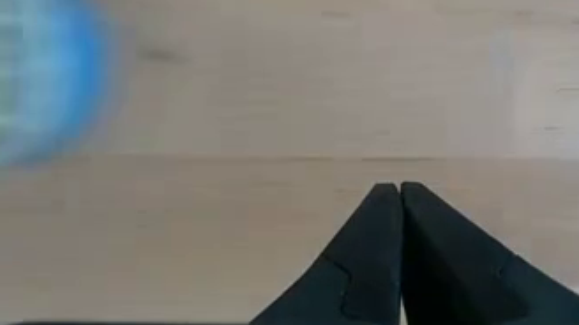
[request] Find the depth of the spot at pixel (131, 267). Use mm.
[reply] 192 millimetres
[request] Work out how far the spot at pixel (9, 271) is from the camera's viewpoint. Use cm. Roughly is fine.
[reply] 19 centimetres
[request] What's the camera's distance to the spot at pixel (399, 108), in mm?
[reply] 193 millimetres
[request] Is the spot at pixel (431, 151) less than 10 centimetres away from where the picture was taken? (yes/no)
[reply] no
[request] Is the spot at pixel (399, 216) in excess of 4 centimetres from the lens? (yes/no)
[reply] yes
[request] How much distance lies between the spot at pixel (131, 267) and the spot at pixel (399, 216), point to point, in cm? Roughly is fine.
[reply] 13 centimetres
